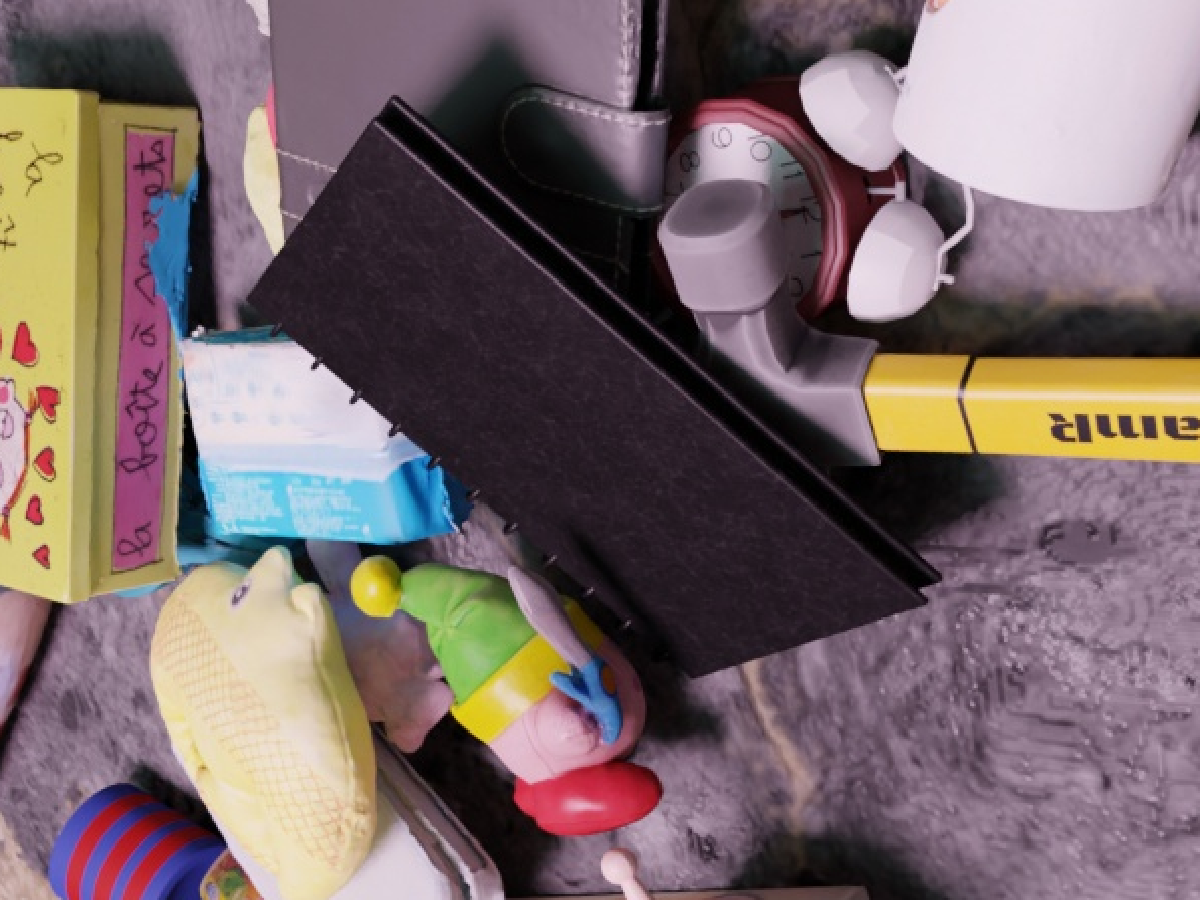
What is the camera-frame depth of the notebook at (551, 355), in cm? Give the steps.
Edges: (363, 131), (905, 613)
Physical span parallel to the image plane ~ 25.6 cm
Apparent span = sqrt((905 - 363)**2 + (613 - 131)**2) = 725 px
Focal length ~ 1850 px
Distance = focal length * physical span / apparent span = 1850 * 25.6 / 725 = 65.3 cm
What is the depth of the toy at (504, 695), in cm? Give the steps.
Edges: (350, 595), (657, 777)
Physical span parallel to the image plane ~ 14.2 cm
Apparent span = sqrt((657 - 350)**2 + (777 - 595)**2) = 357 px
Distance = focal length * physical span / apparent span = 1850 * 14.2 / 357 = 73.6 cm
